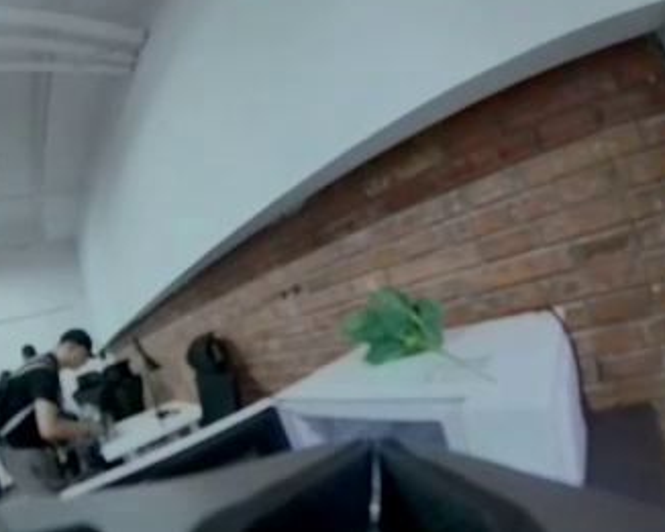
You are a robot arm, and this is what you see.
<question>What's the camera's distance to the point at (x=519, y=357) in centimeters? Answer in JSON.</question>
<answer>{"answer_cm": 29.7}</answer>
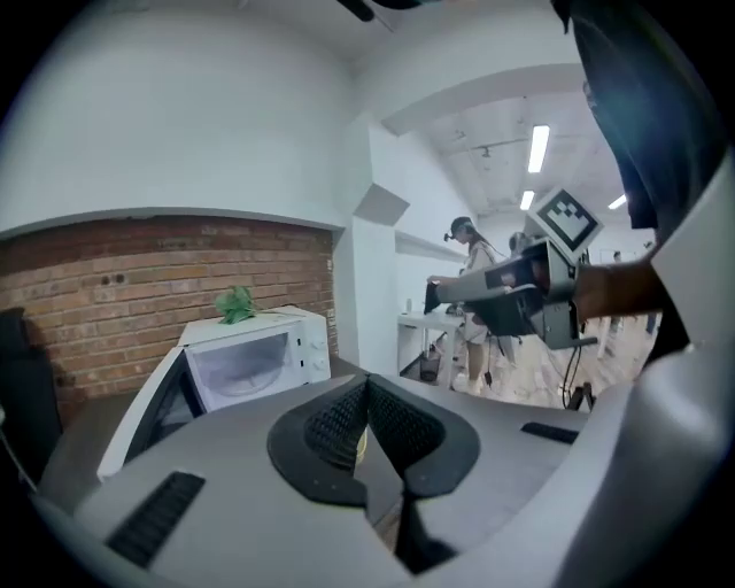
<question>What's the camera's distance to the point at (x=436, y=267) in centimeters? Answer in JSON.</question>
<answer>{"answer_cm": 234.5}</answer>
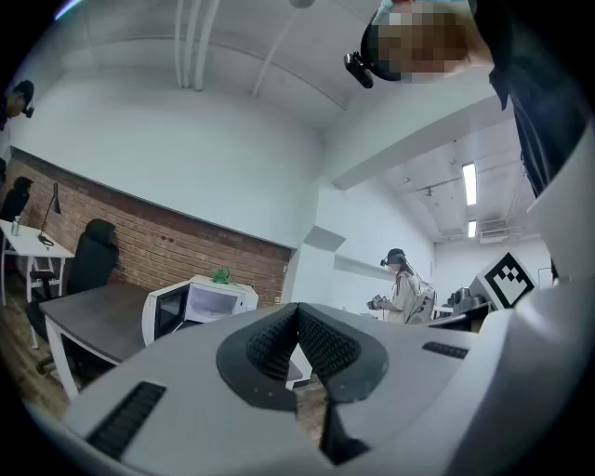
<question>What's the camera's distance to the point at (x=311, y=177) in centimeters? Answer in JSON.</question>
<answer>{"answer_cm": 149.8}</answer>
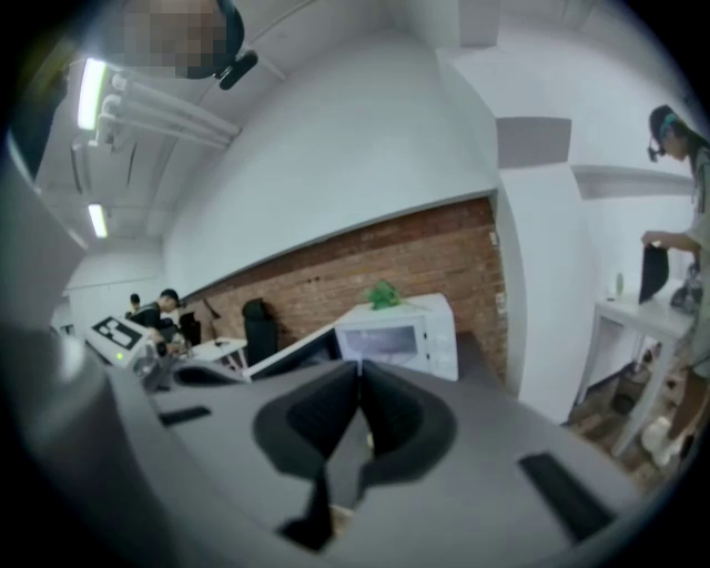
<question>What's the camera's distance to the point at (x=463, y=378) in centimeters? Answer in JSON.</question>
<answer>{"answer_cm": 47.4}</answer>
